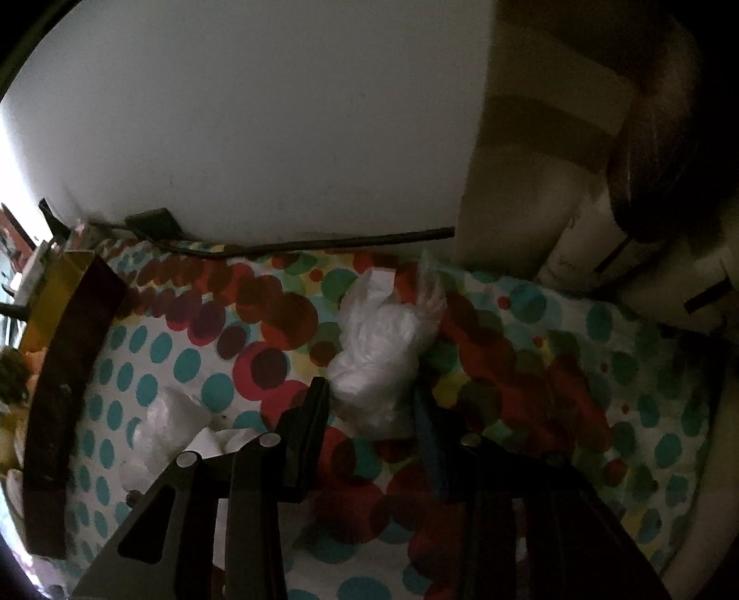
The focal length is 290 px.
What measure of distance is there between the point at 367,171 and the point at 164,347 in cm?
17.9

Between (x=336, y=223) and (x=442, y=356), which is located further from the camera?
(x=336, y=223)

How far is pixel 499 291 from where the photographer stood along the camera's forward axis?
0.509 ft

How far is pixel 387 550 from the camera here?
9.5 cm

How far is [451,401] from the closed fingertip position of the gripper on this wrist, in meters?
0.040

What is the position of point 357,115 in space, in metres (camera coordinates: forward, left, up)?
(0.114, 0.005, 0.097)

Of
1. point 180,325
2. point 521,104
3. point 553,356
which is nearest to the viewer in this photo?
point 521,104

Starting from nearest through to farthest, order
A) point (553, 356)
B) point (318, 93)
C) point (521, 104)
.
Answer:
point (521, 104), point (318, 93), point (553, 356)

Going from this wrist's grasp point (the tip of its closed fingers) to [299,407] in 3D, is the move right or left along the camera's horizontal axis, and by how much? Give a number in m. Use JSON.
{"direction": "left", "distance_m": 0.025}

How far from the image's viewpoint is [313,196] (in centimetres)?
16.4

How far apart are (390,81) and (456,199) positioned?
0.071m

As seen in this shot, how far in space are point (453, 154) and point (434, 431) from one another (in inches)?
4.81

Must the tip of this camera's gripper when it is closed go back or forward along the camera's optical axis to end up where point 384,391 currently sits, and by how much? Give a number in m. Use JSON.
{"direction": "back", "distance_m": 0.024}

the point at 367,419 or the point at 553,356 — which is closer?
the point at 367,419

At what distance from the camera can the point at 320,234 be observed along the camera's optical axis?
18.6 centimetres

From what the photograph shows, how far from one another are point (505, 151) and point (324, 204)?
111 mm

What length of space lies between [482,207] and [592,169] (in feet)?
0.193

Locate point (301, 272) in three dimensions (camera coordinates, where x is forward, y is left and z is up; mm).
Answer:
(179, 43, 27)

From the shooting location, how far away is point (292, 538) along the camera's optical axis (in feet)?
0.331

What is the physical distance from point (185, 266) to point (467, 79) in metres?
0.238

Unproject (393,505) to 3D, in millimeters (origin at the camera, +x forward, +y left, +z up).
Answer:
(107, -11, -86)

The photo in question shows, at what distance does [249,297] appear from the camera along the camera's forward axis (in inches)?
6.91

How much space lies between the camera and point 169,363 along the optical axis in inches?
6.23

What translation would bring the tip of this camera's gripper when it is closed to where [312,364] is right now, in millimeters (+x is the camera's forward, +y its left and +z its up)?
(19, 31, 9)

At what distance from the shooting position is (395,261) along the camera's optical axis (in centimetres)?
17.6

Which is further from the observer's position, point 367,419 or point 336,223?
point 336,223

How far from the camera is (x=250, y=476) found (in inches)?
2.36
